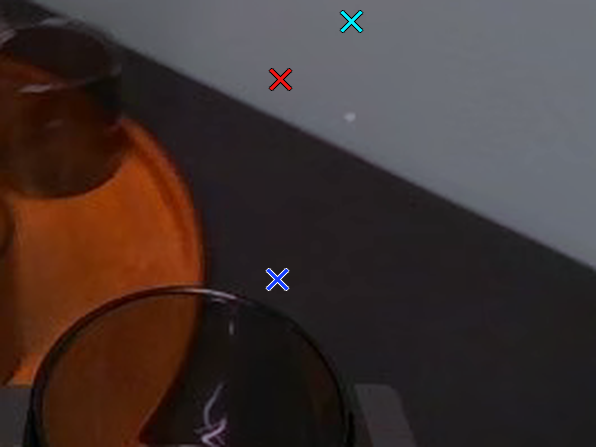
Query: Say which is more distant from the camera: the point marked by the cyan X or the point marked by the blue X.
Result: point marked by the cyan X
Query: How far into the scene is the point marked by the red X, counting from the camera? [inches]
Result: 19.6
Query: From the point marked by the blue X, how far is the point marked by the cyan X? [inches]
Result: 5.8
